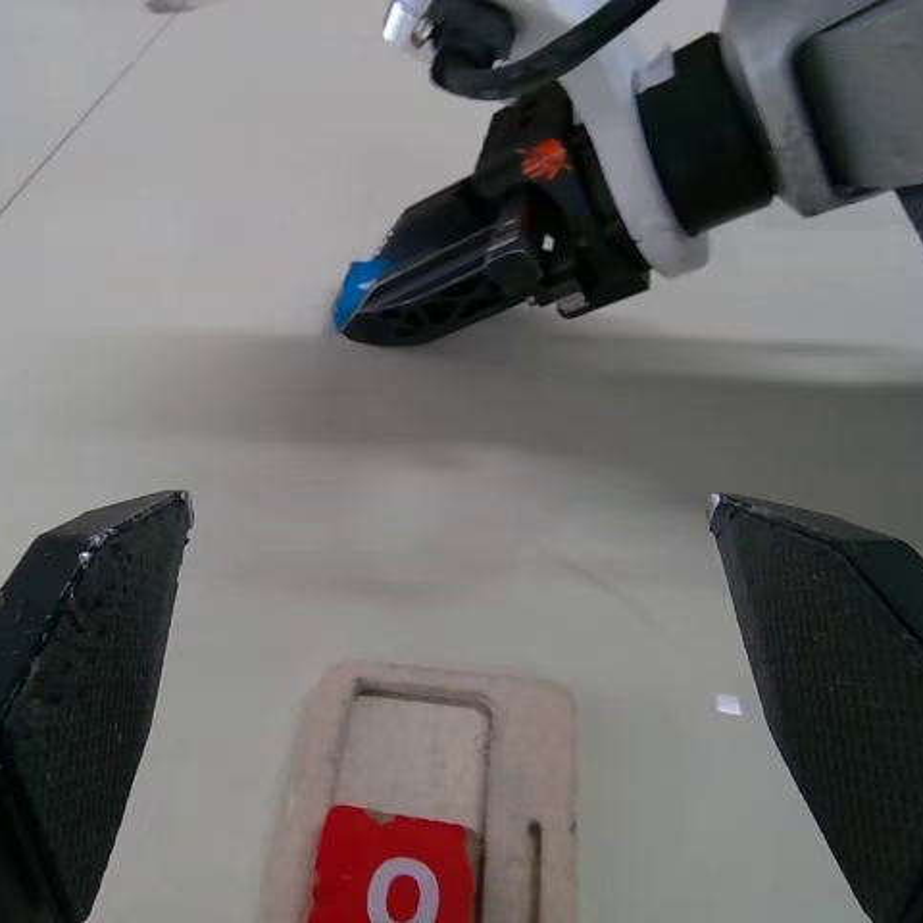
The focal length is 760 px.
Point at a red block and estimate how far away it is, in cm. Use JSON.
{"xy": [385, 866], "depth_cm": 14.4}
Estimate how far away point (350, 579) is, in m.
0.201
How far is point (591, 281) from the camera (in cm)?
22.1
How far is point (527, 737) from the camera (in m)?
0.169
